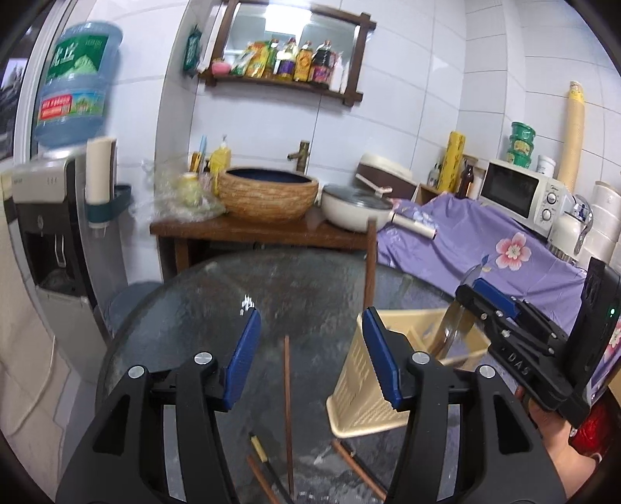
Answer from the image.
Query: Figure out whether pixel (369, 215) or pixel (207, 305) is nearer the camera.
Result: Pixel (207, 305).
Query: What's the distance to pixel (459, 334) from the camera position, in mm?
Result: 219 millimeters.
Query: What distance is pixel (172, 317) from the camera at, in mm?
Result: 345 millimeters.
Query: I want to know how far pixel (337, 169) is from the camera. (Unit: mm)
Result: 1163 millimeters.
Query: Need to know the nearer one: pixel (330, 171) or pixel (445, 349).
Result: Pixel (445, 349).
